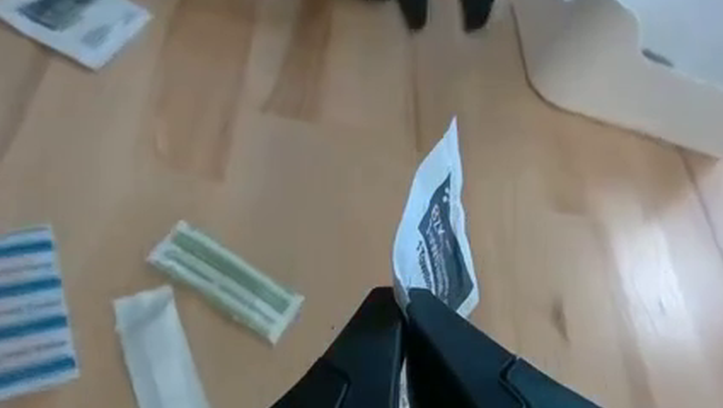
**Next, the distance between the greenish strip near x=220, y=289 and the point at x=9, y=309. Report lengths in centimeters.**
Around 7.3 centimeters

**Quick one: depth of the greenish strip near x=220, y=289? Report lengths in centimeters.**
Around 22.1 centimeters

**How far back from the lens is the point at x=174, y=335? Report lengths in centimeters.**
Around 20.5 centimeters

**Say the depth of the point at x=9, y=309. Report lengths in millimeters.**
Around 189 millimeters

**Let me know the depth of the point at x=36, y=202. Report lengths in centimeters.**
Around 21.4 centimeters

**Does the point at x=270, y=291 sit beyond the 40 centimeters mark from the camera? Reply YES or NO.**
NO

